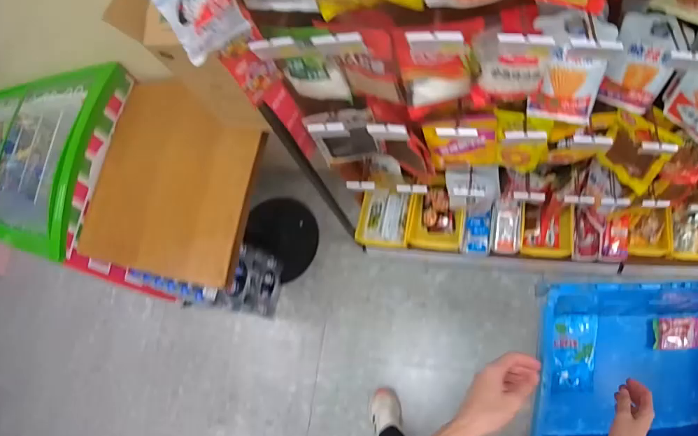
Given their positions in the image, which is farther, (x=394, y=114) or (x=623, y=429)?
(x=394, y=114)

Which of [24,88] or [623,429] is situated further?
[24,88]

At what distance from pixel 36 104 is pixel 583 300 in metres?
2.05

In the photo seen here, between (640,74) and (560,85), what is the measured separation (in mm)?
168

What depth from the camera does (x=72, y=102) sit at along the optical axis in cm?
130.1

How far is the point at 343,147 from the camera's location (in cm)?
108.3

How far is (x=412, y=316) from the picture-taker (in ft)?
4.96

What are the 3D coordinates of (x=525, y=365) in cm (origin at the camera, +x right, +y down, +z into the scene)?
(23.1, 20.1, 51.3)

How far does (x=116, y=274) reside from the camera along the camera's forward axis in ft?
4.30

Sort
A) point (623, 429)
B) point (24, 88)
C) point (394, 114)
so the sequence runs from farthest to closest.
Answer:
point (24, 88), point (394, 114), point (623, 429)

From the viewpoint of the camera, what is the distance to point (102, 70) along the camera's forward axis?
3.849ft

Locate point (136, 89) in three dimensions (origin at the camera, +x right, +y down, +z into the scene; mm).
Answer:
(-720, -414, 1264)

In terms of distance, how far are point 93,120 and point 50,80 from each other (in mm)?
445

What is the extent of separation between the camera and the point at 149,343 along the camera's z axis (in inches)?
67.58

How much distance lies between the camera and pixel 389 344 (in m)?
1.49

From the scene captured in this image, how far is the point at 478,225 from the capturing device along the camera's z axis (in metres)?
1.31

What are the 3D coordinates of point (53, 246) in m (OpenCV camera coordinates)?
(-0.873, 0.100, 1.046)

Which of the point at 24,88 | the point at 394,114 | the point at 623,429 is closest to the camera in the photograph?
the point at 623,429

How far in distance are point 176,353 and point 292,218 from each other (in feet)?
2.60

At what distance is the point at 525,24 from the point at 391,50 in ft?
0.74

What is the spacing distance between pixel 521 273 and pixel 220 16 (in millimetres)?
1256

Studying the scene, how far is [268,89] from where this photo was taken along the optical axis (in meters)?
0.77

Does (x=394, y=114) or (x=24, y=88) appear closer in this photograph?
(x=394, y=114)
